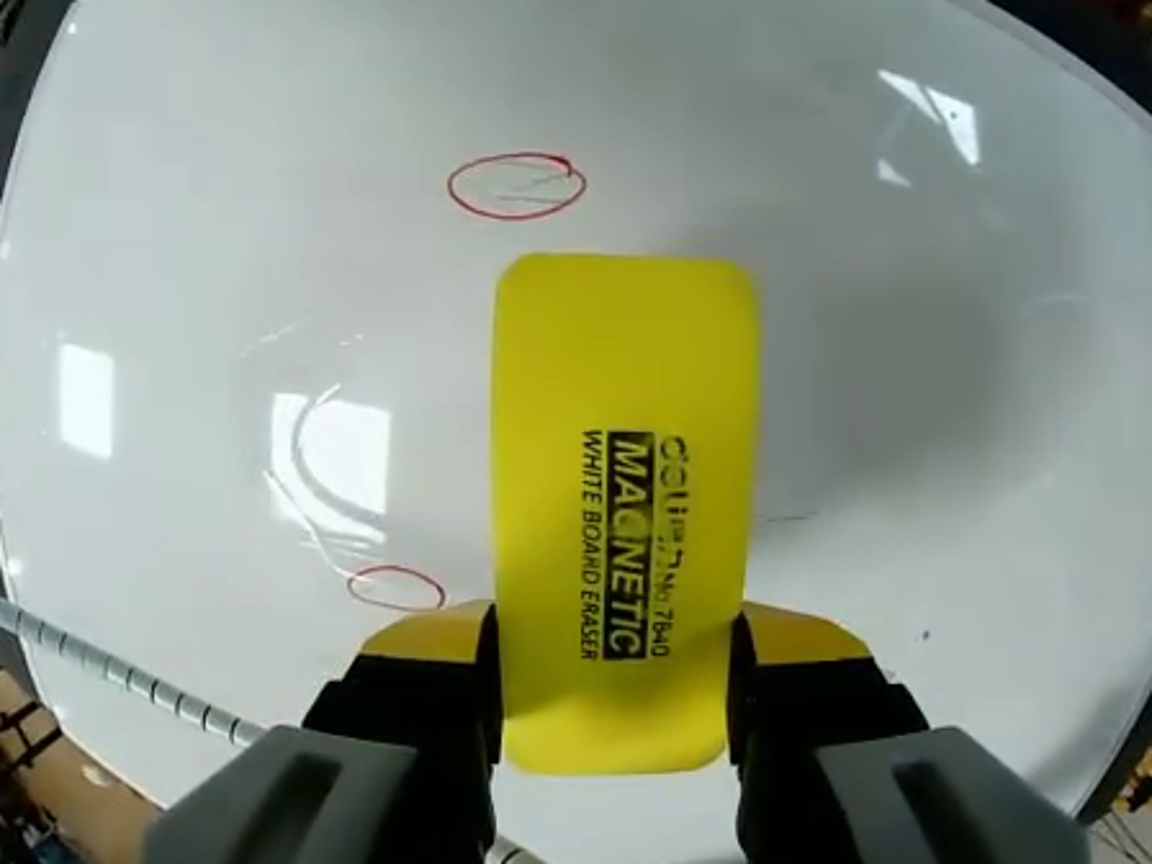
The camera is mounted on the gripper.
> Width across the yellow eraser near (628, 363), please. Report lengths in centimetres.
4.3
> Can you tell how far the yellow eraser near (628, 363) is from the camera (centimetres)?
8.9
